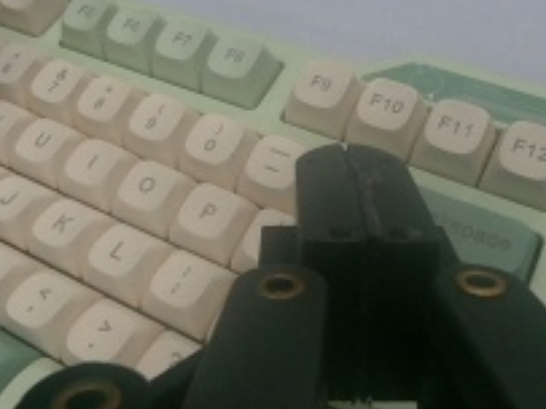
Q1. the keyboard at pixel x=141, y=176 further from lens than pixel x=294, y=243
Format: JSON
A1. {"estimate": true}

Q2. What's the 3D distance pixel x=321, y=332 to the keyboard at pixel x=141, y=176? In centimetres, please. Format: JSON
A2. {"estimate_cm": 10.1}

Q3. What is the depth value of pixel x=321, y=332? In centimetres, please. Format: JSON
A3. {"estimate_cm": 6.6}

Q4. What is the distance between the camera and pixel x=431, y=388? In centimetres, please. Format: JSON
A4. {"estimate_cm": 8.0}

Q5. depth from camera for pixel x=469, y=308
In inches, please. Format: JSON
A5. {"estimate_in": 2.7}

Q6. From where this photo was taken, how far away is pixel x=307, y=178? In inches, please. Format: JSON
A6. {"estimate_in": 4.0}

